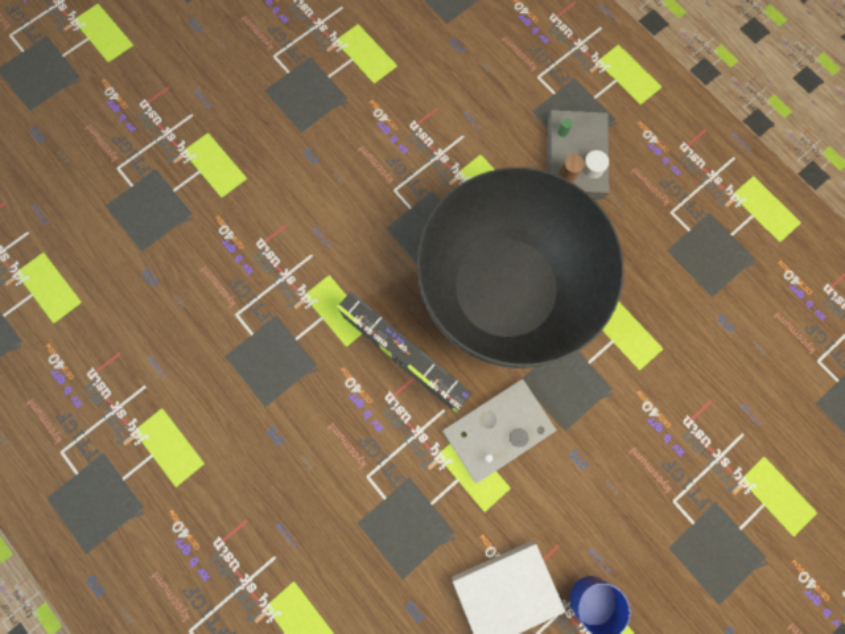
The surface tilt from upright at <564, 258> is 44 deg.
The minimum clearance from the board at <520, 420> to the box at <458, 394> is 1 cm.
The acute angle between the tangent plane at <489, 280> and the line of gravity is 90 deg.
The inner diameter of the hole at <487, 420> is 2 cm.
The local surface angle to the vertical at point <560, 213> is 24 deg.
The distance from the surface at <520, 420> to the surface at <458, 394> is 11 cm.
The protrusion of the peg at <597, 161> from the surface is 2 cm.
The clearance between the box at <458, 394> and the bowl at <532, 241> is 3 cm.
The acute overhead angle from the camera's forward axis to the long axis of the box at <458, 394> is 54 deg.
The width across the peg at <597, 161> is 3 cm.
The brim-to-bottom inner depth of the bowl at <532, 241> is 12 cm.
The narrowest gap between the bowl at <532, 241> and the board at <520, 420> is 4 cm.
